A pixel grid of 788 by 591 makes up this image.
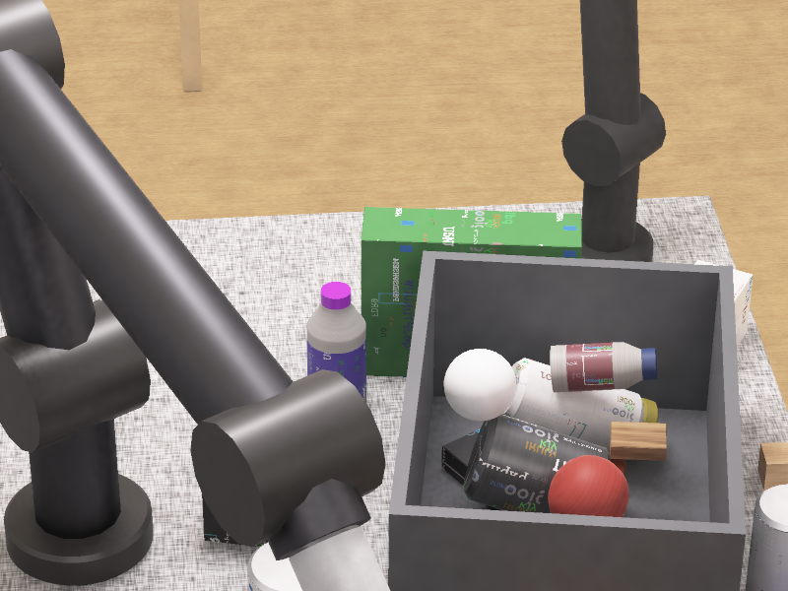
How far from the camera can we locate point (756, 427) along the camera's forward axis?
8.256 feet

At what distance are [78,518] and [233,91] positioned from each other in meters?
2.37

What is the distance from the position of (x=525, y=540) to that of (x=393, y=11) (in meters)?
2.81

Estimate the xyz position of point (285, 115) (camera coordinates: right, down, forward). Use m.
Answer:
(-0.195, -0.322, 4.534)

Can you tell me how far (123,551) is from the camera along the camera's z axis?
7.593ft

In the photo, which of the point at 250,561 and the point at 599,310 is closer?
the point at 250,561

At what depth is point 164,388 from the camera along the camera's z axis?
256.5 cm

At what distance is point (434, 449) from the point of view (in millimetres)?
2481

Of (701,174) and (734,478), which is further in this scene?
(701,174)

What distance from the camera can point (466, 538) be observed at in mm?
2149

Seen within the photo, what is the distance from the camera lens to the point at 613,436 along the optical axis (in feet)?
7.67

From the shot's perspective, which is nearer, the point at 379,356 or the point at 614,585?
the point at 614,585

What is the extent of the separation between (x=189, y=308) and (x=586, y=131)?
29.24 inches

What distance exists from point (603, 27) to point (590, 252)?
10.54 inches

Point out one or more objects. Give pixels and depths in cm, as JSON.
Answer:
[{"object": "ball", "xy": [480, 384], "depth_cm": 230.1}, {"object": "jar", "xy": [574, 407], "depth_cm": 241.5}]

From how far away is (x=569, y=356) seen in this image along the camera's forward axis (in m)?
2.38

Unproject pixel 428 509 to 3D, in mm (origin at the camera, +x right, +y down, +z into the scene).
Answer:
(30, 181, 2146)

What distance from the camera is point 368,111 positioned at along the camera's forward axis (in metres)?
4.55
